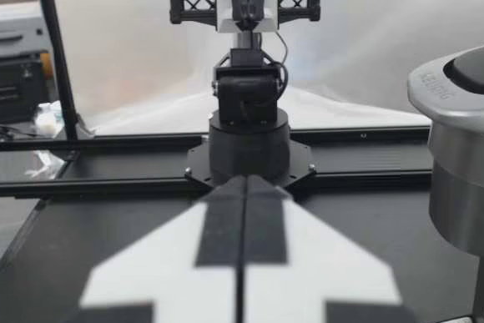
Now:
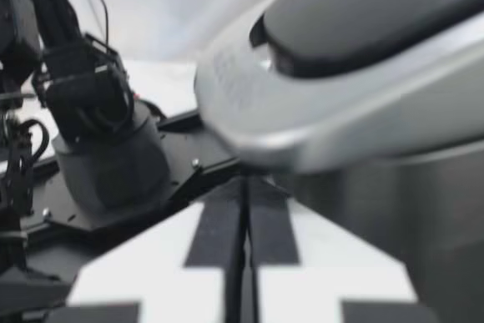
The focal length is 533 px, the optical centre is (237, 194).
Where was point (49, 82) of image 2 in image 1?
[229, 74]
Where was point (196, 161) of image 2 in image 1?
[312, 165]
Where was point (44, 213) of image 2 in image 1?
[187, 170]
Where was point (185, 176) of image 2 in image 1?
[302, 174]
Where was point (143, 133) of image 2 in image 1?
[280, 132]
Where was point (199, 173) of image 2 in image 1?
[312, 175]
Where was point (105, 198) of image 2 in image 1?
[238, 172]
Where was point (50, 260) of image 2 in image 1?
[183, 206]
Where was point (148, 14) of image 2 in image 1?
[296, 45]
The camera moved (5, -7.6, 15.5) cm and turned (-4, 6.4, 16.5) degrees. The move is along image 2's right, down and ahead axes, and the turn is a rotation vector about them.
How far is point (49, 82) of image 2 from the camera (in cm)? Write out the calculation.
In image 1: (229, 74)
Lens distortion: small
Corrected for the turn = (229, 74) rotated by (4, -6.4, -16.5) degrees = (129, 49)
Parallax in x = 129 - 49 = 80 px
Pixels from centre = 129 - 237 = -108 px
Depth = (focal length · move right - pixels from centre · move ahead) / parallax = (533 · 5 - (-108) · 15.5) / 80 = (2665 - (-1674)) / 80 = 4339 / 80 = 54.2 cm
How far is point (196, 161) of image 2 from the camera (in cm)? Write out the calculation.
In image 1: (312, 165)
Lens distortion: small
Corrected for the turn = (312, 165) rotated by (4, -6.4, -16.5) degrees = (236, 117)
Parallax in y = 117 - 161 = -44 px
Pixels from centre = 117 - 194 = -77 px
Depth = (focal length · move down - pixels from centre · move ahead) / parallax = (533 · (-7.6) - (-77) · 15.5) / (-44) = (-4050.8 - (-1193.5)) / (-44) = -2857.3 / (-44) = 64.9 cm
